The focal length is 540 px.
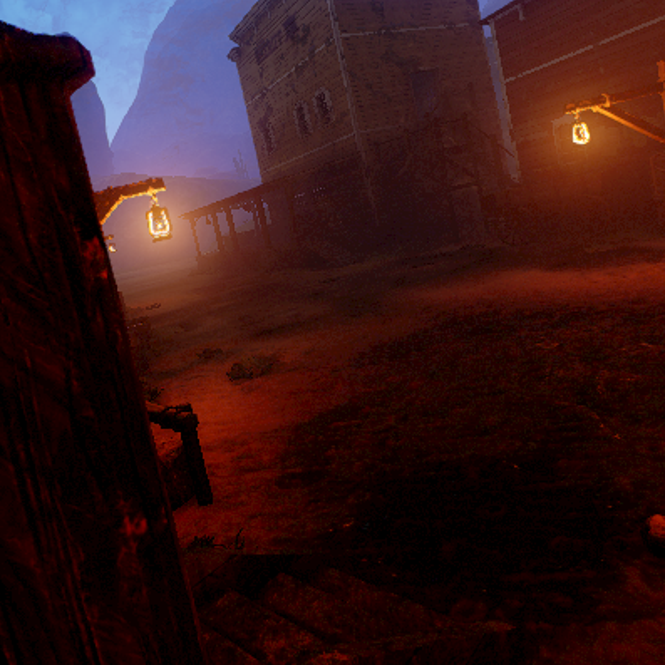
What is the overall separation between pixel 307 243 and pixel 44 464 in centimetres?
2149

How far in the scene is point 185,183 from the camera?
65.0m

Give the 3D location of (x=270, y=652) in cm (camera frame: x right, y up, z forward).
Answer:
(-30, -139, 255)

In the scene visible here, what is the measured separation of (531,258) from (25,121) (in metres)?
14.1

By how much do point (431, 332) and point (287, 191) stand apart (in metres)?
13.0

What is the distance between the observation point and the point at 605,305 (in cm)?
862

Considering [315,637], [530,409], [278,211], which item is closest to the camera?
[315,637]

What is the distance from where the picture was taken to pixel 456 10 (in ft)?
78.5

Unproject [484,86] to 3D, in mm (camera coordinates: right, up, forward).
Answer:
(7035, 11611, 25175)

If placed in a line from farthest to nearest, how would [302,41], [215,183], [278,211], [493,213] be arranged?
[215,183]
[278,211]
[302,41]
[493,213]

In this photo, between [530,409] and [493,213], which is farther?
[493,213]

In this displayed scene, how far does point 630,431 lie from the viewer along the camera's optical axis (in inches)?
195

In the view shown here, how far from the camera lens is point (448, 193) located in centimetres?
1965

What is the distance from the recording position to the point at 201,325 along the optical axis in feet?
44.6

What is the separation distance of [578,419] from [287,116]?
24192 mm

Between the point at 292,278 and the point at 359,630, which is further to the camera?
the point at 292,278

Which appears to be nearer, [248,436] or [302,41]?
[248,436]

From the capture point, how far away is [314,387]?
7.38 m

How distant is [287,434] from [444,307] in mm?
5385

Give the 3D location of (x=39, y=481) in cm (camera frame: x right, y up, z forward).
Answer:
(-37, -18, 65)

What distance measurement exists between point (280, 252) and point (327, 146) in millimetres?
5730

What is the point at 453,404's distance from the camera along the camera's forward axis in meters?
6.08

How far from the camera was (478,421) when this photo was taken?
5.60 meters
